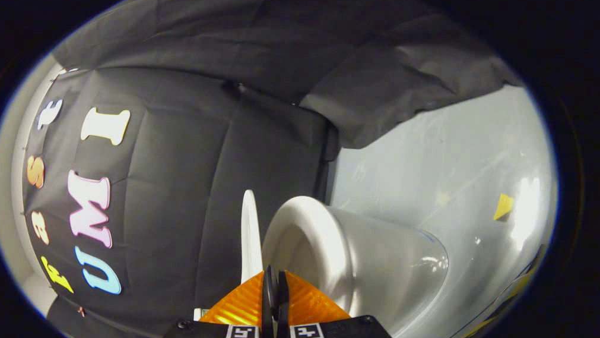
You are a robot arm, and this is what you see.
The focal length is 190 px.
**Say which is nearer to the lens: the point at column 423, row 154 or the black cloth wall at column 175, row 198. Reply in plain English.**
Of the point at column 423, row 154 and the black cloth wall at column 175, row 198, the one in front from the camera's view is the point at column 423, row 154.

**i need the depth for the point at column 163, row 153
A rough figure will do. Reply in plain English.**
The z-distance from the camera to the point at column 163, row 153 is 55 cm.

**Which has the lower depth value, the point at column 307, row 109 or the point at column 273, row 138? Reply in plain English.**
In the comparison between the point at column 307, row 109 and the point at column 273, row 138, the closer to the camera is the point at column 273, row 138.

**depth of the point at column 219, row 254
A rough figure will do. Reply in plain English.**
The z-distance from the camera to the point at column 219, row 254 is 59 cm.

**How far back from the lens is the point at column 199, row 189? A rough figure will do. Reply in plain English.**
In camera coordinates, the point at column 199, row 189 has a depth of 58 cm.

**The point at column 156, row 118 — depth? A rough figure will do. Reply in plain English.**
The distance between the lens and the point at column 156, row 118 is 54 cm.

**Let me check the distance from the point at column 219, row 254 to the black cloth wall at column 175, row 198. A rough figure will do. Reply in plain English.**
The Euclidean distance from the point at column 219, row 254 to the black cloth wall at column 175, row 198 measures 28 cm.

